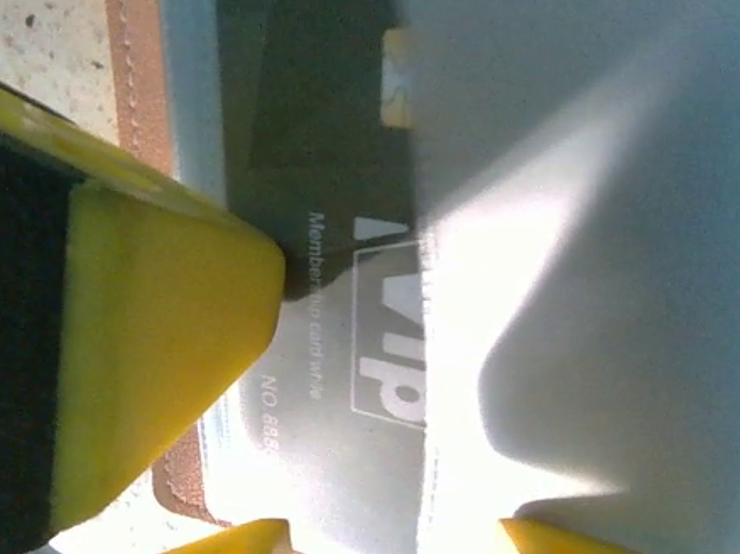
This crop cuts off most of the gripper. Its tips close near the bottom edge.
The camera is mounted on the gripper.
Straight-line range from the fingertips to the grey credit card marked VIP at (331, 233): 4.6 centimeters.
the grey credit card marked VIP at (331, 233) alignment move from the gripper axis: Left by 0.9 centimeters, up by 4.0 centimeters.
